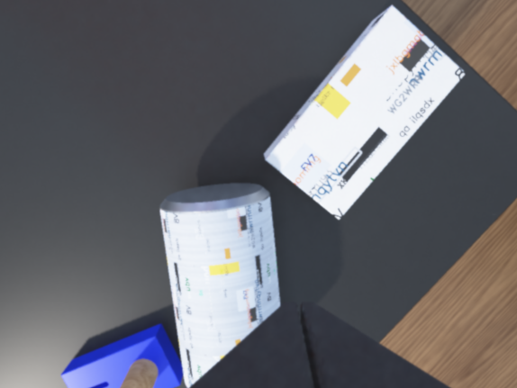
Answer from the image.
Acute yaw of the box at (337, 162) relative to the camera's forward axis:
43 deg
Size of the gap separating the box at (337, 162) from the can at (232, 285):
0.6 inches
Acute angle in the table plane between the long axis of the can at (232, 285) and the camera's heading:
2 deg
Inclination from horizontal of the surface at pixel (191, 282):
28 deg
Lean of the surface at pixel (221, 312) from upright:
88 deg
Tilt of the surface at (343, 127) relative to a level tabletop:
0 deg
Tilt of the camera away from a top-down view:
11 deg
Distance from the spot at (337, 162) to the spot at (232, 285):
3.6 inches
